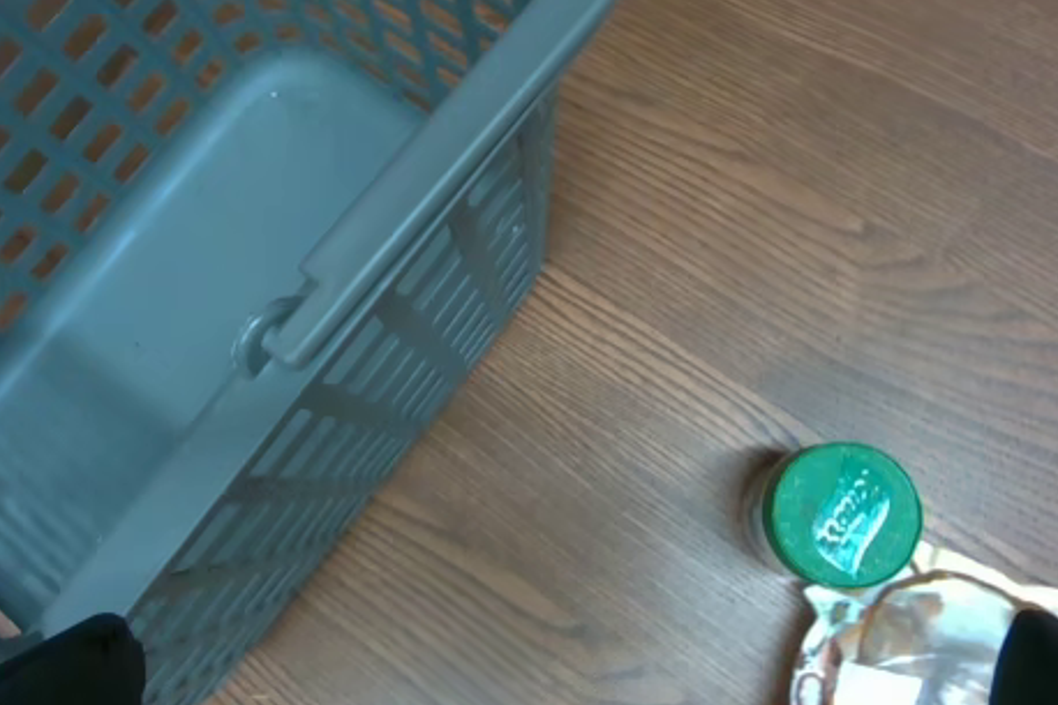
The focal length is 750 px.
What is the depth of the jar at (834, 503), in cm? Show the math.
Physical size ≈ 6.4 cm
Opposite edges: (822, 582), (845, 443)
Size in pixels = √((845 − 822)² + (582 − 443)²) = 141 px
Depth = focal length × physical size ÷ size in pixels = 750 × 6.4 ÷ 141 = 34.0 cm
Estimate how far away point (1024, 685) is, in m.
0.091
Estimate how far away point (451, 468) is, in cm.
43.8
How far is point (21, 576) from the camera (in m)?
0.405
